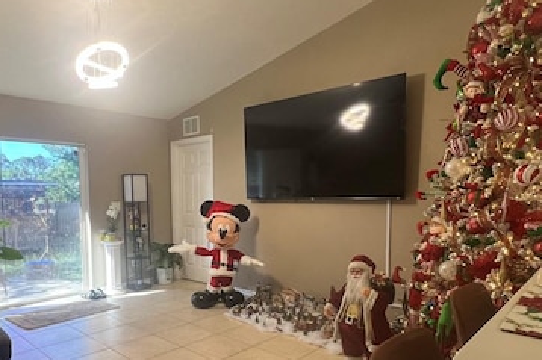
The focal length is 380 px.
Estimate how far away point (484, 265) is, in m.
2.012
